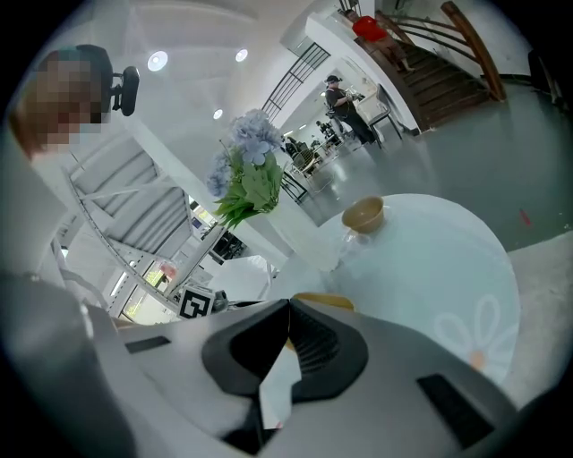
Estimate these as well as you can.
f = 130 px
### From where the camera is, is the point at (247, 206) the more distant one compared to the point at (364, 164)?
no

### Is a small tan bowl visible?
yes

